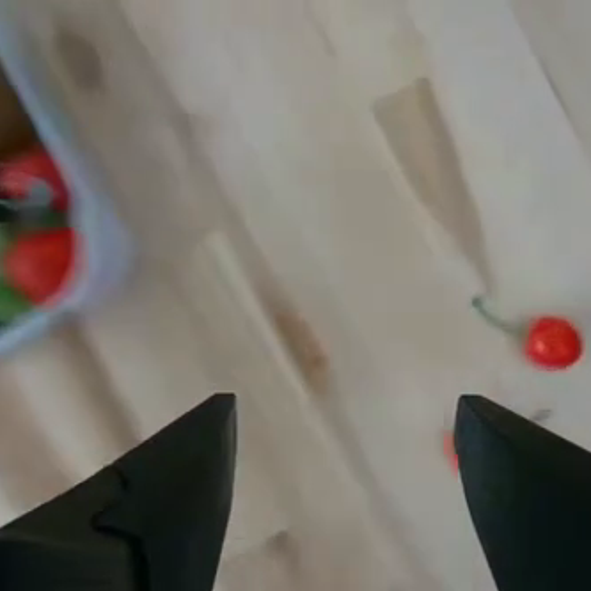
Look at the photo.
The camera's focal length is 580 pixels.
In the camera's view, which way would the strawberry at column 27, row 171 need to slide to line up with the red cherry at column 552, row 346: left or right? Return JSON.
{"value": "right"}
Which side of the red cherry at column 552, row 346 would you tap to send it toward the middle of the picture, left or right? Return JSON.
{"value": "right"}
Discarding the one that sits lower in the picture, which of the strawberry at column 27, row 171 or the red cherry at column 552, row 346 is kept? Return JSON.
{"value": "the strawberry"}
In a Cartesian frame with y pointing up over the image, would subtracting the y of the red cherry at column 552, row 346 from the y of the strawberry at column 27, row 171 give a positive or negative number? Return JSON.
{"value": "positive"}
